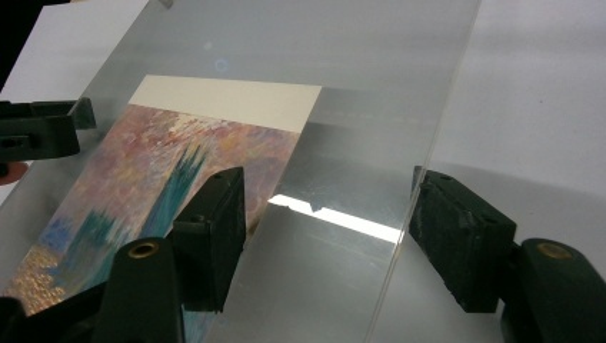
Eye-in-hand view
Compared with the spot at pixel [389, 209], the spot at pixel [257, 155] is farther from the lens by 2.1 centimeters.
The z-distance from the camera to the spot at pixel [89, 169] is 17.3 centimeters.
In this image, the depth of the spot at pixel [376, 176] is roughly 10.9 centimeters.
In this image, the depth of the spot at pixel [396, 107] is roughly 11.8 centimeters.
